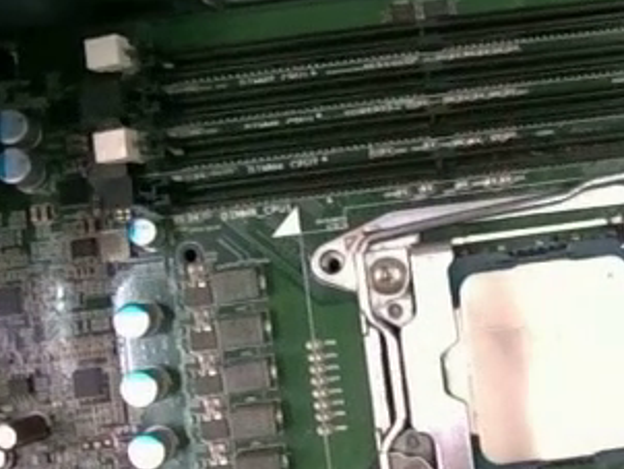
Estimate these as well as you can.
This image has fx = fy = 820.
Input: How far off is the motherboard socket at (391, 366) from whoever took this picture? In inches, please.
Output: 7.2 in
Input: The spot at (238, 217) to the motherboard socket at (391, 366), how far? In inches, please.
Output: 1.9 in
Input: Distance of the spot at (515, 209) from the lens? In inches, please.
Output: 7.2 in
Input: What depth does the camera see the spot at (199, 13) at? In inches, please.
Output: 7.8 in
Input: What depth does the camera see the spot at (251, 302) at? In inches, please.
Output: 7.5 in
Input: Depth to the spot at (443, 277), please. In inches, please.
Output: 7.1 in
Input: distance from camera to the spot at (42, 124)? In inches, please.
Output: 7.9 in
Input: What's the depth to the spot at (238, 217)? In inches, please.
Output: 7.6 in
